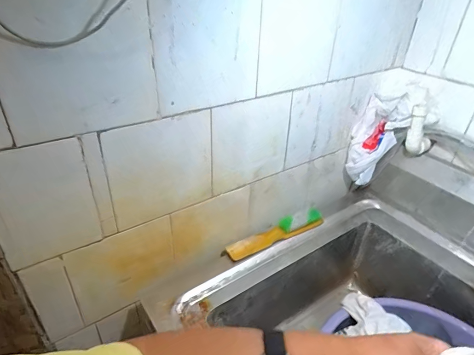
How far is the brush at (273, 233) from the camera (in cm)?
62.0
